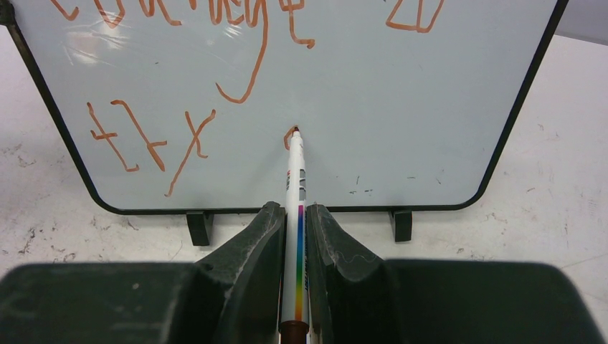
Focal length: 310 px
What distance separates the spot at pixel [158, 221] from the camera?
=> About 26.0cm
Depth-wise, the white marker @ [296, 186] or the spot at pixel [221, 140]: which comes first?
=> The white marker @ [296, 186]
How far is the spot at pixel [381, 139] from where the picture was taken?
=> About 20.1cm
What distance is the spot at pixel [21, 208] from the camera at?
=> About 26.4cm
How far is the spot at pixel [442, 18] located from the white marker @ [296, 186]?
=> About 11.3cm
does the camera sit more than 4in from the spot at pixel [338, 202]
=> Yes
